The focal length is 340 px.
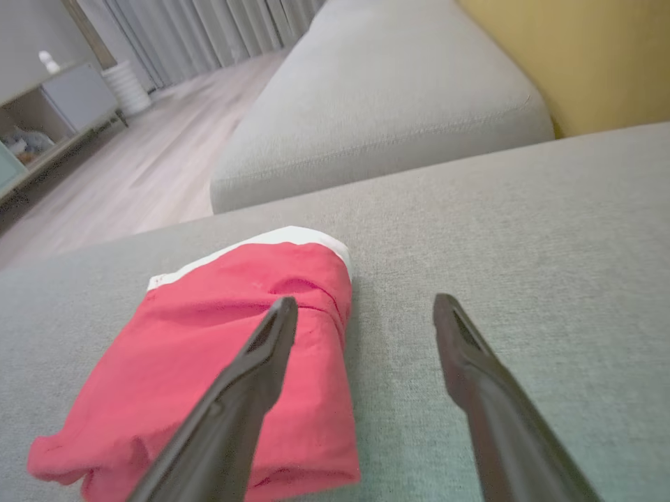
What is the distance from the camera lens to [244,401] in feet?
0.236

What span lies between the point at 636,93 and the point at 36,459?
603mm

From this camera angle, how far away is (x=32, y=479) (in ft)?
0.664

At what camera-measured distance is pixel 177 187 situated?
62.33 inches

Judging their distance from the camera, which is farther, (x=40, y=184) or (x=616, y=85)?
(x=40, y=184)

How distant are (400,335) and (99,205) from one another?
1.948 meters

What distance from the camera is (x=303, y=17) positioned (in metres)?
3.161

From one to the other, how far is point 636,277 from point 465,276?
0.302 feet

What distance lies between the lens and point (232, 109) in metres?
2.257

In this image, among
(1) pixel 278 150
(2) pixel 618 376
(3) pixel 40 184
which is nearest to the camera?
(2) pixel 618 376

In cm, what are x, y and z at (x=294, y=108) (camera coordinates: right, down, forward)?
(-7.3, -25.7, 65.0)

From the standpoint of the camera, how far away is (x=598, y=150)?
288 millimetres

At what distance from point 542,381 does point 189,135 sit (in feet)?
7.476

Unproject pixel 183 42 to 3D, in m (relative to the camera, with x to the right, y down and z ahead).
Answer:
(-1.395, -1.927, 3.395)

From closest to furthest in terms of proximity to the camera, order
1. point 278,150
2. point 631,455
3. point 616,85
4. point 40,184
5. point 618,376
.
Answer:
1. point 631,455
2. point 618,376
3. point 616,85
4. point 278,150
5. point 40,184

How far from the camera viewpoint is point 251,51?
3376 mm

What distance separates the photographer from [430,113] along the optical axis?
50.1 cm

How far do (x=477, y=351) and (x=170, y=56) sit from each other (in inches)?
164.77

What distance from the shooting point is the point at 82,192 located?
1958 millimetres

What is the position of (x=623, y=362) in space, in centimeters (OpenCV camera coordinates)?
(13.6, 5.2, 14.6)

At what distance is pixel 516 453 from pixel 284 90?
807mm

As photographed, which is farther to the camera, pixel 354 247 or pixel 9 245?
pixel 9 245

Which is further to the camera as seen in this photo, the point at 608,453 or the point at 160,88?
the point at 160,88
